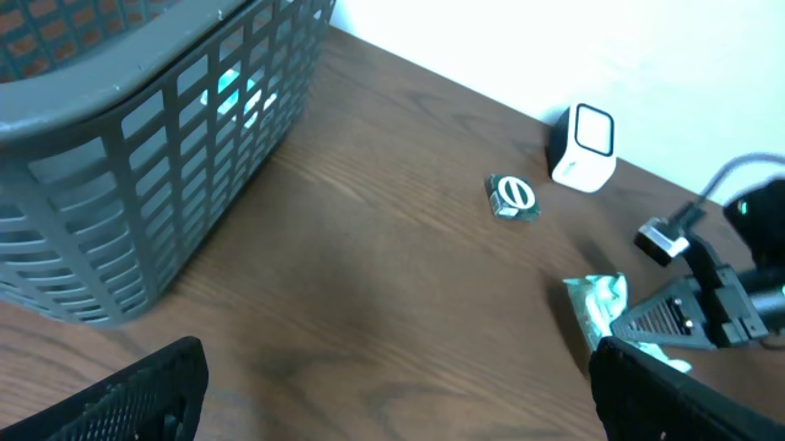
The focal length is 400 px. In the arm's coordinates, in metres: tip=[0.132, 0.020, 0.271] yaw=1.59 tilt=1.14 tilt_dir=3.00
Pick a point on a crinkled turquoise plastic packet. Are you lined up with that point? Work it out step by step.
Crinkled turquoise plastic packet: pixel (597, 292)
Spot straight below the gripper: below the picture
Error right in the picture ~ 0.275 m
Error up in the picture ~ 0.154 m
Picture right, in the arm's axes = (cos(yaw), sin(yaw)) = (cos(1.59), sin(1.59)) = (-0.019, 1.000)
Picture up, in the arm's axes = (-sin(yaw), cos(yaw)) = (-1.000, -0.019)
Move = error right * picture right + error up * picture up = 0.275 * (-0.019, 1.000) + 0.154 * (-1.000, -0.019) = (-0.159, 0.272) m
New position = tip + move = (0.132, 0.020) + (-0.159, 0.272) = (-0.027, 0.292) m
Length of the move = sqrt((-0.159)**2 + 0.272**2) = 0.315 m
Lined up (within 0.02 m)? 0.315 >= 0.02, so no
